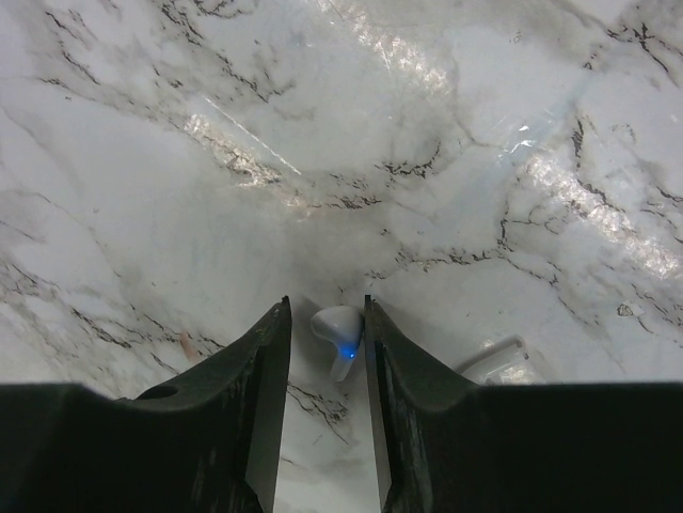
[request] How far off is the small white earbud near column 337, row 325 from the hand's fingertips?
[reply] 0.6cm.
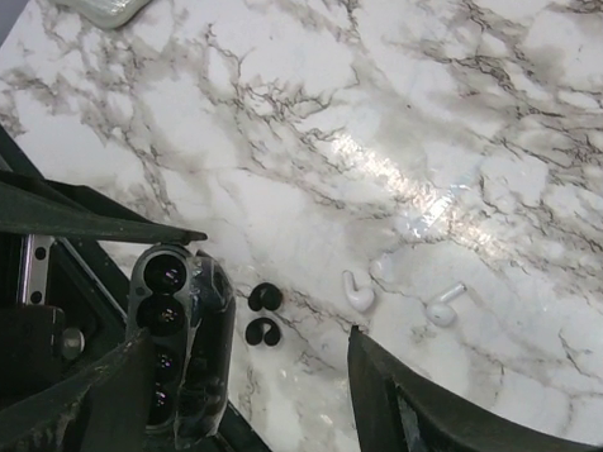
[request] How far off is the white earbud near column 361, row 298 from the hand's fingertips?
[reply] 21.0cm.
